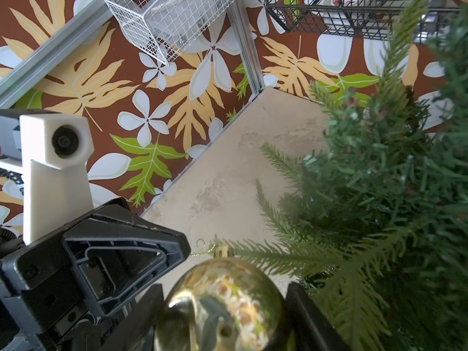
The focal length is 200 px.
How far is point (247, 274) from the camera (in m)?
0.080
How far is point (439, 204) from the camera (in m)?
0.104
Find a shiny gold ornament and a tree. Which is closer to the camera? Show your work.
Shiny gold ornament: at (224, 315), depth ≈ 7.3 cm
Tree: at (393, 224), depth ≈ 11.5 cm
Compare the depths: 7.3 < 11.5
Closer to the camera: shiny gold ornament
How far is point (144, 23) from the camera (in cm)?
31.9
